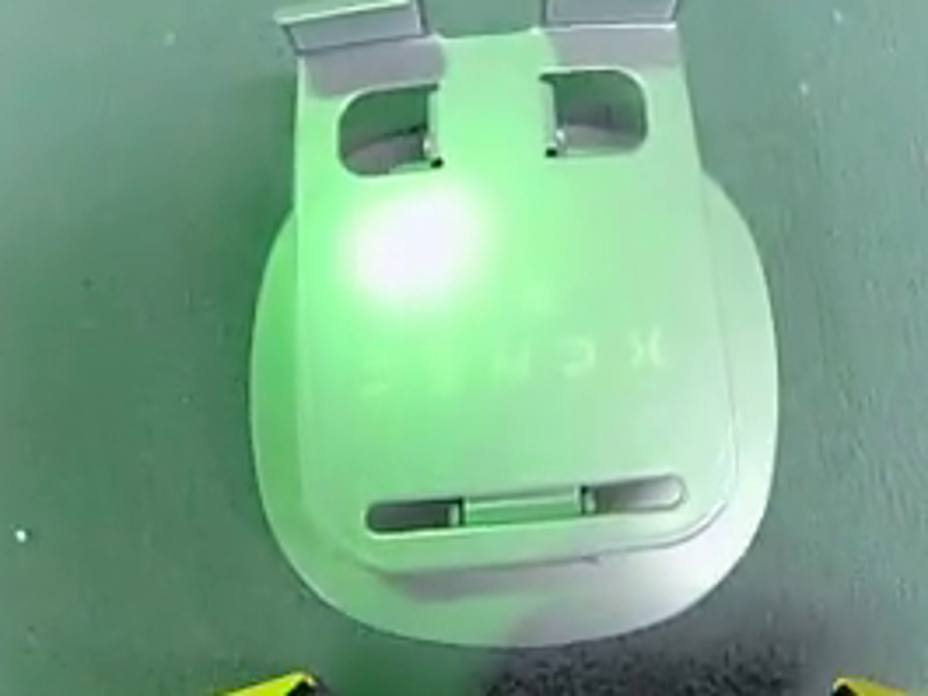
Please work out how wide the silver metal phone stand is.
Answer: about 8.3 centimeters
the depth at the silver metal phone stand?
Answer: about 9.5 centimeters
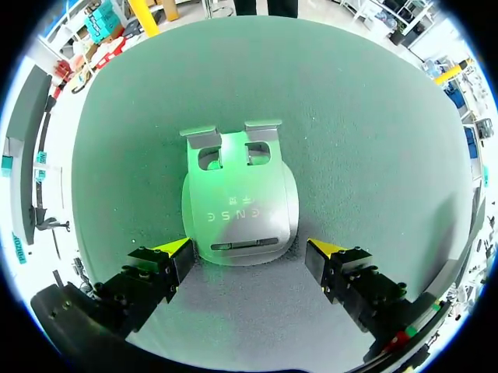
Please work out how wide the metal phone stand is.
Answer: about 8.3 centimeters
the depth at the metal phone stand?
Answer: about 9.5 centimeters
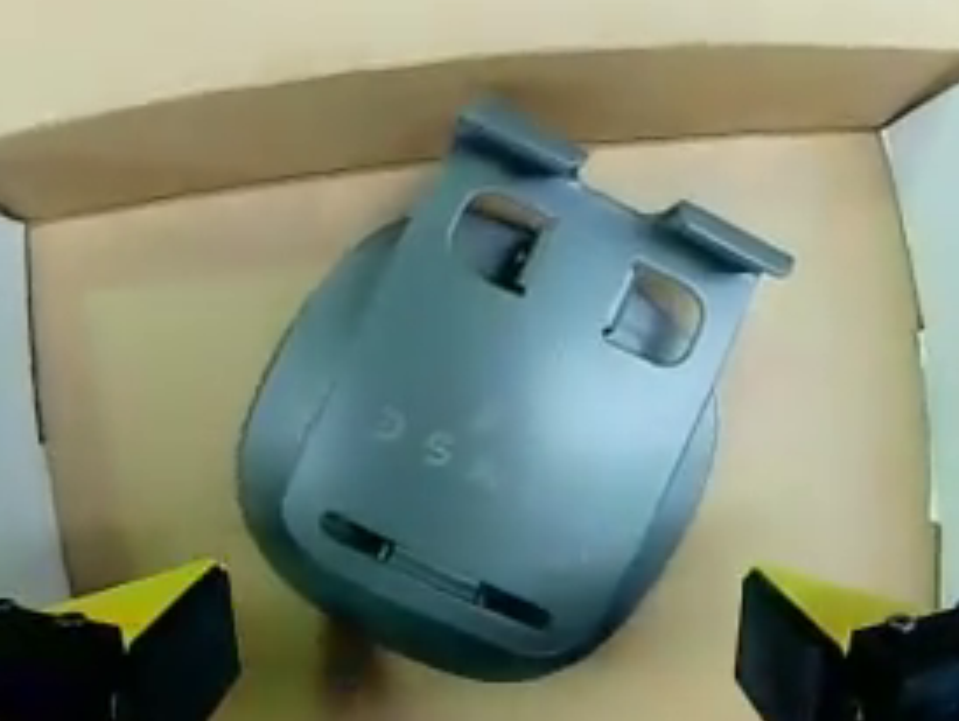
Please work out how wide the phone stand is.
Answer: about 7.9 centimeters
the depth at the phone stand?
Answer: about 11.5 centimeters
